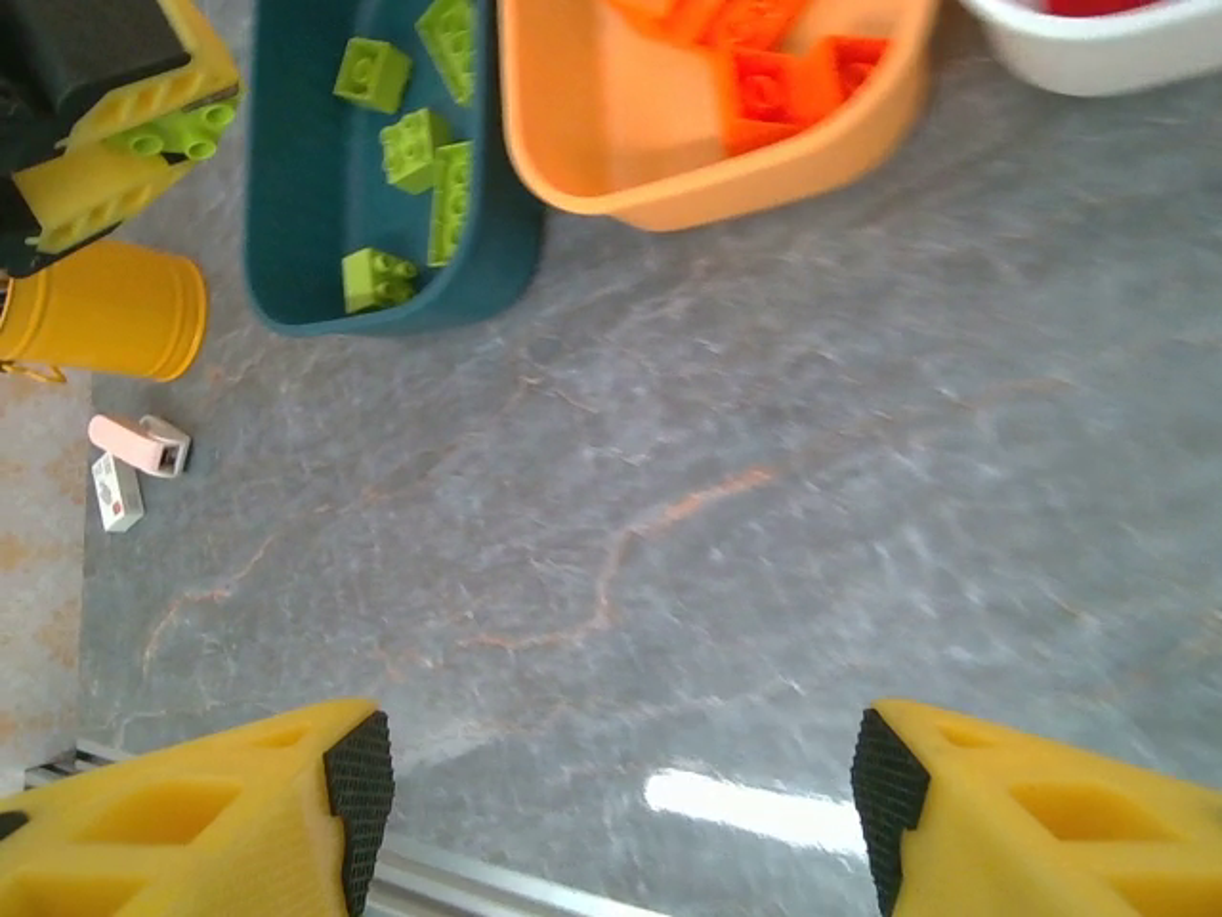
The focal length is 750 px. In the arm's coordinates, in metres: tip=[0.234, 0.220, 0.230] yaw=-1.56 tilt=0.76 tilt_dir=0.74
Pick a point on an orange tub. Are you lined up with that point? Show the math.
Orange tub: at (613, 123)
Spot straight below the gripper: (931, 590)
Offset right in the image ≈ -0.131 m
Offset up in the image ≈ 0.212 m
Image right, in the arm's axes = (cos(yaw), sin(yaw)) = (cos(-1.56), sin(-1.56)) = (0.011, -1.000)
Image up, in the arm's axes = (-sin(yaw), cos(yaw)) = (1.000, 0.011)
Move = offset right · image right + offset up · image up = -0.131 · (0.011, -1.000) + 0.212 · (1.000, 0.011) = (0.211, 0.133) m
Target = tip + move = (0.234, 0.220) + (0.211, 0.133) = (0.445, 0.353) m
Distance to move = √(0.211² + 0.133²) = 0.249 m
Lined up (within 0.02 m)? 0.249 ≥ 0.02, so no
